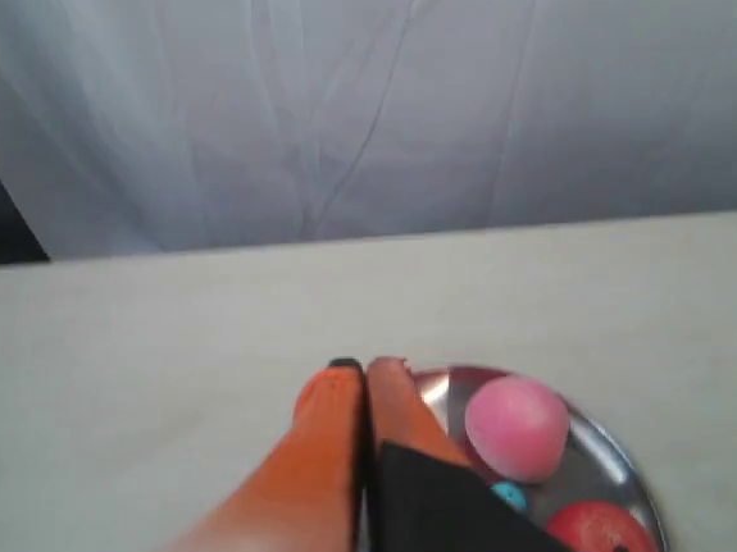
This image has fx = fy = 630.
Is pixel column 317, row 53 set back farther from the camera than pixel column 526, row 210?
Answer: no
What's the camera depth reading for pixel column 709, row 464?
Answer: About 56 centimeters from the camera.
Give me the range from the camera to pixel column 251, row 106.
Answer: 73 centimeters from the camera.
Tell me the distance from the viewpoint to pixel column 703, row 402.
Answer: Estimated at 61 centimeters.
